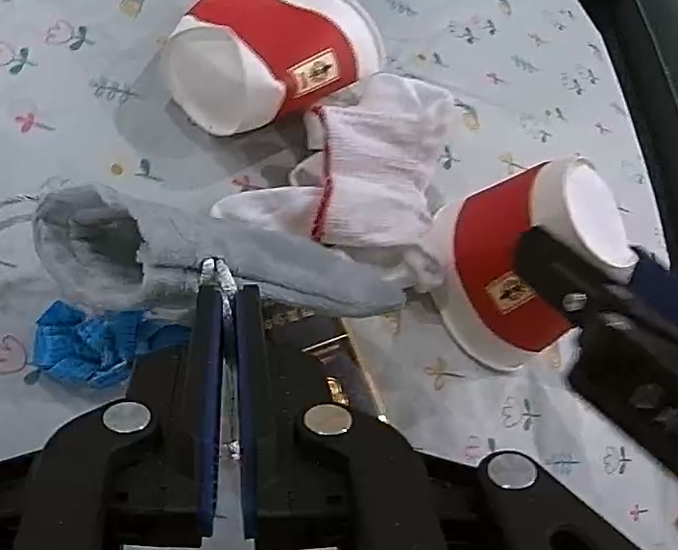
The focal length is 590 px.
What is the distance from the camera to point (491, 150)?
1.061ft

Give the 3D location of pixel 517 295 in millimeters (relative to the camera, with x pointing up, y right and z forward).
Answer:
(-10, 72, 234)

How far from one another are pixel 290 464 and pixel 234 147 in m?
0.20

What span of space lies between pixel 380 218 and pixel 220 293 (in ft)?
0.45

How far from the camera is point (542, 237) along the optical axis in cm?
18.6

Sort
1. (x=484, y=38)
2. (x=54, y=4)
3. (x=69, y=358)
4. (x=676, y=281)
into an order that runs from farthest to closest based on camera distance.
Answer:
(x=484, y=38)
(x=54, y=4)
(x=676, y=281)
(x=69, y=358)

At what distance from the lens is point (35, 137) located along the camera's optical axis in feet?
0.70

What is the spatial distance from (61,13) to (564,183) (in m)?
0.23

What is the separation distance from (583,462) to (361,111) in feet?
0.69

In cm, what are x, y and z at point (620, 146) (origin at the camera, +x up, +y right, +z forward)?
(8.1, 20.7, 38.8)

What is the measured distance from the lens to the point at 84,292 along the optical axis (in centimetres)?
13.8

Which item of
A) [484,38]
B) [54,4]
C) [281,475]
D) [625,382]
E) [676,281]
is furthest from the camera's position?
[484,38]

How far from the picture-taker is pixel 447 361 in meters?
0.26

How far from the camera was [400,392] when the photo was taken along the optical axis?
24.9 centimetres

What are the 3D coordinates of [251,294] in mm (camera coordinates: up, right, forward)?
(-4, -18, 123)

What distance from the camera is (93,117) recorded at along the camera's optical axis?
8.98 inches

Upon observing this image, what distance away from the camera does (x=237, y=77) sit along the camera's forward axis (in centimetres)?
21.8

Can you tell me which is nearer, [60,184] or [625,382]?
[625,382]

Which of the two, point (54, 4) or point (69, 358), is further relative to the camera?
point (54, 4)

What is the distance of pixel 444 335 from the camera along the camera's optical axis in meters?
0.27

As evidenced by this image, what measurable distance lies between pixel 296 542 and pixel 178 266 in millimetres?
76

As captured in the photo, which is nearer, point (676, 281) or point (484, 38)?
point (676, 281)

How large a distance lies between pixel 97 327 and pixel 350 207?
112mm
